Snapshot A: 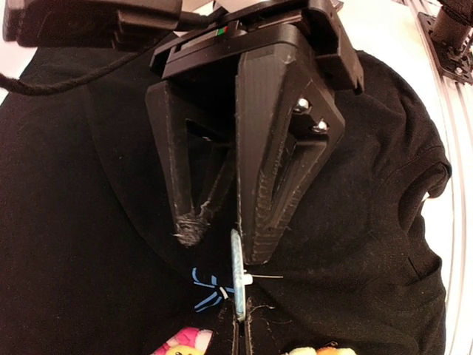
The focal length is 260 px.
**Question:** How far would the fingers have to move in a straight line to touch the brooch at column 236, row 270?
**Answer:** 21mm.

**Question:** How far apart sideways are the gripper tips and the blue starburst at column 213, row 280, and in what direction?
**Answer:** Left 18mm.

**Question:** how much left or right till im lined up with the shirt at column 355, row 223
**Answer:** Right 95mm.

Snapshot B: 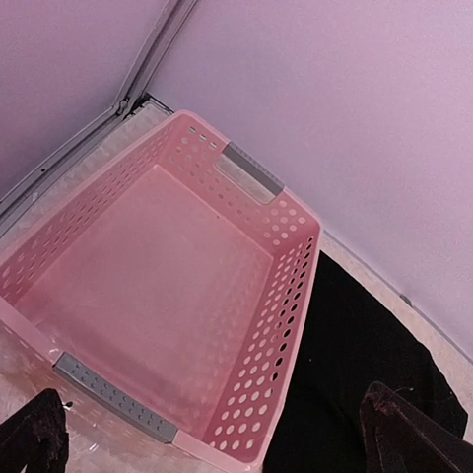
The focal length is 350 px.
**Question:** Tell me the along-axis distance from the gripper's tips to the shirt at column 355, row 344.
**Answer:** 263mm.

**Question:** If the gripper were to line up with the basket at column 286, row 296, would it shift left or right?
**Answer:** Right.

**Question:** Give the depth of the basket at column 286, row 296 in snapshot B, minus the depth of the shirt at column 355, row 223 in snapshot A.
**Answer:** 142mm.

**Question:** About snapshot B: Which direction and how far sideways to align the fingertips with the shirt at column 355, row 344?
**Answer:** Right 204mm.

